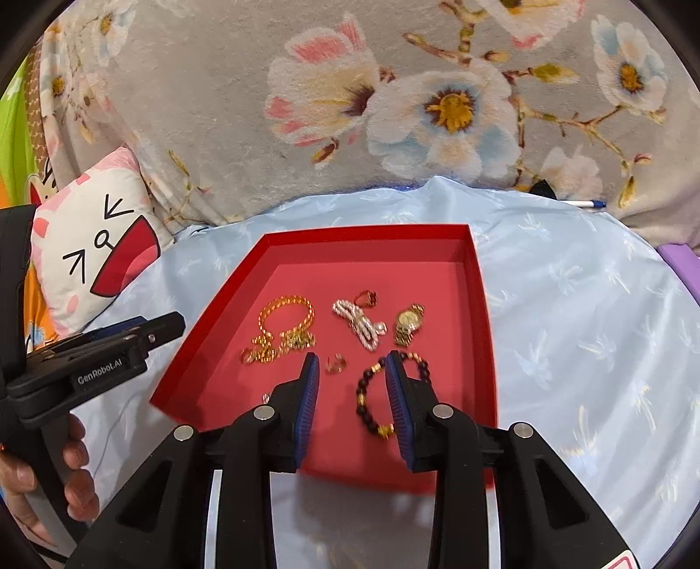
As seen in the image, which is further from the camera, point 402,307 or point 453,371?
point 402,307

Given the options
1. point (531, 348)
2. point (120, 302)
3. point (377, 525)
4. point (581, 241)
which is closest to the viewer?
point (377, 525)

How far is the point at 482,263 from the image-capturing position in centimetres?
27.0

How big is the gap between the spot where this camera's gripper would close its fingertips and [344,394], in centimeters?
8.4

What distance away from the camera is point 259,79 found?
0.276m

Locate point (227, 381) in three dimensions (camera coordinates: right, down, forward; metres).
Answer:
(-0.118, 0.082, 0.227)

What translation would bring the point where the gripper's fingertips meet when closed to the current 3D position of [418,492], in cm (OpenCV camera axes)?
(4.1, 8.9, 0.5)

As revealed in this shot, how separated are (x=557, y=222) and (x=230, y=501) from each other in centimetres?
38.8

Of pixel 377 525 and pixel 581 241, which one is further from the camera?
pixel 581 241

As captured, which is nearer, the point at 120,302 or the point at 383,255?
the point at 383,255

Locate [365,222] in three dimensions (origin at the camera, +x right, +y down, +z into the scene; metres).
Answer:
(0.017, -0.093, 0.341)

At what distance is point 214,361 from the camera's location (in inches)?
9.36

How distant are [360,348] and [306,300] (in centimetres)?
8.3

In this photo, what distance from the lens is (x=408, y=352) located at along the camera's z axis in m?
0.217

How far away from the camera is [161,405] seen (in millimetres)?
167

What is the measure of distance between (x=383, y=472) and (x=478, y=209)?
314 mm

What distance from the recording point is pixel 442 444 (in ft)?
0.209

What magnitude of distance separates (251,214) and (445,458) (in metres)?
0.526

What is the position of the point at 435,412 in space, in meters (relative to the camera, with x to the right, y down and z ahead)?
(0.025, 0.035, 0.073)

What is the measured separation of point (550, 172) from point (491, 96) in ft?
0.508

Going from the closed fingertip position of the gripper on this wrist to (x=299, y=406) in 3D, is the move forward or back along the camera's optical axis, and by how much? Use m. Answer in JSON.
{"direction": "back", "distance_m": 0.049}

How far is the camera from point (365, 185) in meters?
0.415

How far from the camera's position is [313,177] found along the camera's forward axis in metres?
0.415

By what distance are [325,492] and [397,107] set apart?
0.418 meters

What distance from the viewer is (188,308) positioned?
0.319 meters

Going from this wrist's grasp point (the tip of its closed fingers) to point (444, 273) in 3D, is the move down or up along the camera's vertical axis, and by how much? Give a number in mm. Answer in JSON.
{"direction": "up", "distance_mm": 58}

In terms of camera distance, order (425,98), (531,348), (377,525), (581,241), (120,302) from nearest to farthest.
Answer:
(377,525), (531,348), (581,241), (425,98), (120,302)
